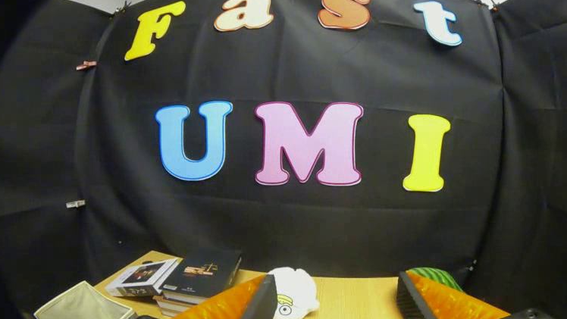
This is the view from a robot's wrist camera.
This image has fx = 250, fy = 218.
Of the two, the spot at <427, 214> and the white slipper-like shoe at <294, 295>, the farther is the spot at <427, 214>.
Relative to the camera, the spot at <237, 201> sits at a depth of 0.868 m.
As the crow flies, the spot at <427, 214> to the white slipper-like shoe at <294, 295> is 0.605 m.
The spot at <247, 69> lies at roughly 0.850 m from the camera.
The image puts the spot at <249, 92> at a depth of 0.851 m.
The spot at <237, 201> and the spot at <257, 111> sit about 0.367 m from each other.
The vector from the spot at <413, 256> to the spot at <465, 21> has a length of 1.216 m.
